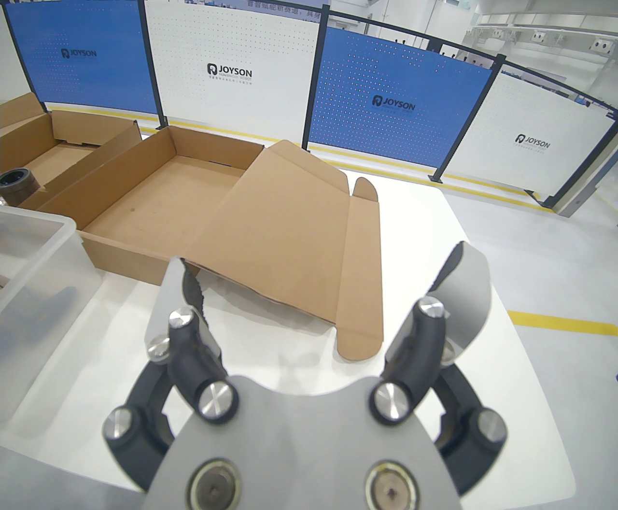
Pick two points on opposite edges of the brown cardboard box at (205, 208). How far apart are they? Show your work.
Physical size ≈ 48.3 cm
Edges: (97, 169), (380, 273)
Size in the image = √((380 - 97)² + (273 - 169)²) = 302 px
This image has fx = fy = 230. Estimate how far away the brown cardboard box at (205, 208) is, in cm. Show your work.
Depth = focal length × physical size / size in the image = 230 × 48.3 / 302 = 36.8 cm
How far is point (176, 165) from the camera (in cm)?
48.4
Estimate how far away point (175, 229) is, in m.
0.366
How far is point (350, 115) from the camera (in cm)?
216.8
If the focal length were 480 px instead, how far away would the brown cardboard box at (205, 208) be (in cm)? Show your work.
Depth = focal length × physical size / size in the image = 480 × 48.3 / 302 = 76.8 cm
